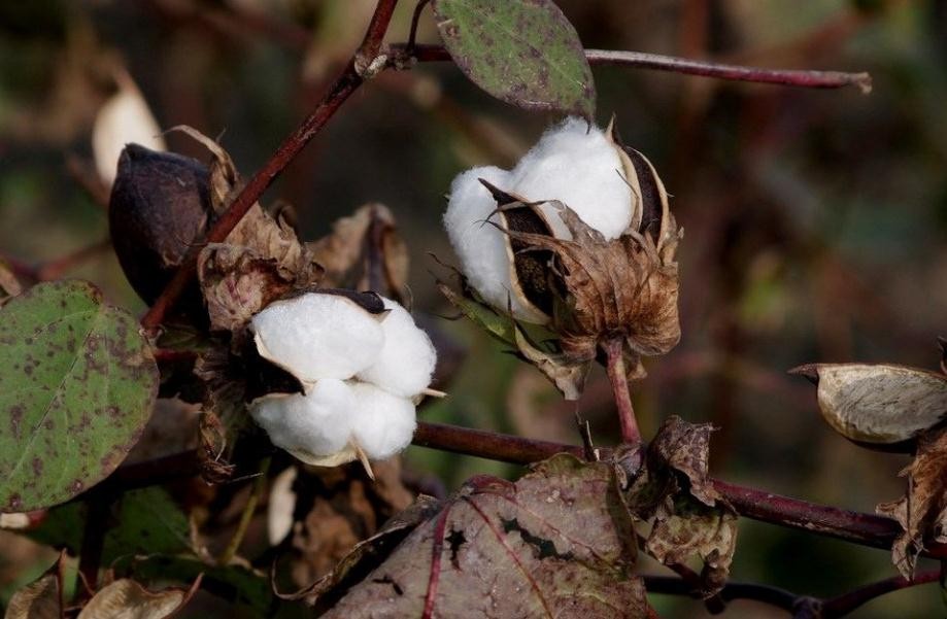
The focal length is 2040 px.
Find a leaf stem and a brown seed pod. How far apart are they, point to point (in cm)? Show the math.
Leaf stem: pixel (692, 69), depth ≈ 49.5 cm
Brown seed pod: pixel (158, 216), depth ≈ 50.8 cm
Gap in the image plane ≈ 13.6 cm
Depth gap = 50.8 − 49.5 = 1.3 cm
Straight-line distance = √(gap in the image plane² + depth gap²) = √(13.6² + 1.3²) = 13.7 cm
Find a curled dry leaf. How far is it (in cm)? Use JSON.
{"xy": [683, 503], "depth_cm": 47.1}
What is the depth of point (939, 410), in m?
0.47
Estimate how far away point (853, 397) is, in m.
0.48
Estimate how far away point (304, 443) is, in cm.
47.2
